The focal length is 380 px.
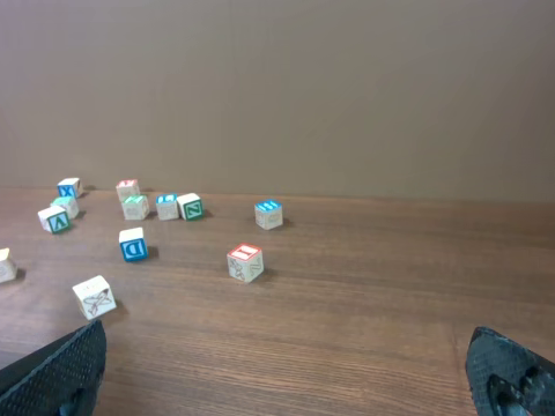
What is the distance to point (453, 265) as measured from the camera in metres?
0.427

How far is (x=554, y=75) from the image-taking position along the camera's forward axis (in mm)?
478

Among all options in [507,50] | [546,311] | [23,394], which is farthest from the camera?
[507,50]

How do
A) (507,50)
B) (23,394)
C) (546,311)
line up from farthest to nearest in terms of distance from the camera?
(507,50)
(546,311)
(23,394)

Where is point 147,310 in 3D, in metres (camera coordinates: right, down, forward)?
(-0.135, 0.107, 0.394)

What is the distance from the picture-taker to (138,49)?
1.936 feet

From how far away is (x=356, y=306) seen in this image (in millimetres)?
375

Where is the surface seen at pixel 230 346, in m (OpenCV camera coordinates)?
(-0.042, 0.124, 0.339)

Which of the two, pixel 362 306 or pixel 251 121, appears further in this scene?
pixel 251 121

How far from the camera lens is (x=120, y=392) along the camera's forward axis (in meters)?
0.303

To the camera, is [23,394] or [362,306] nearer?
[23,394]

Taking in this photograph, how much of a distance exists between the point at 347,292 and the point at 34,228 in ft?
1.642

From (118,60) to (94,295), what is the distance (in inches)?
15.88

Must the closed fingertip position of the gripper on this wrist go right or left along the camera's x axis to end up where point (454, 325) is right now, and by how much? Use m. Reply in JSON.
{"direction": "right", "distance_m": 0.162}

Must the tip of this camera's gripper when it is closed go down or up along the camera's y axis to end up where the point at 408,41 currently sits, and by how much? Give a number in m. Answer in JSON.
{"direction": "up", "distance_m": 0.260}

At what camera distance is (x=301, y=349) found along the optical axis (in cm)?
33.0

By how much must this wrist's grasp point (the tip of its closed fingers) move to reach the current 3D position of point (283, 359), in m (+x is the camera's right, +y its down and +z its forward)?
(0.003, 0.096, 0.226)

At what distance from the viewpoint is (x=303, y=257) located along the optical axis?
465 mm

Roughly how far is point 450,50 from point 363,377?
0.430 m

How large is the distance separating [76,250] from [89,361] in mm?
492

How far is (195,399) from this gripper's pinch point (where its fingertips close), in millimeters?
237

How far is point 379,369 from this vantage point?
0.304 m

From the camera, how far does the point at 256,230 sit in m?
0.537

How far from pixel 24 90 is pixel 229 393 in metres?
0.662

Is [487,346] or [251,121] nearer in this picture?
[487,346]

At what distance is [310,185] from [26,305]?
42.1cm

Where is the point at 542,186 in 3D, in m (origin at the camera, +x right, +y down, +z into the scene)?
(0.397, -0.032, 0.546)
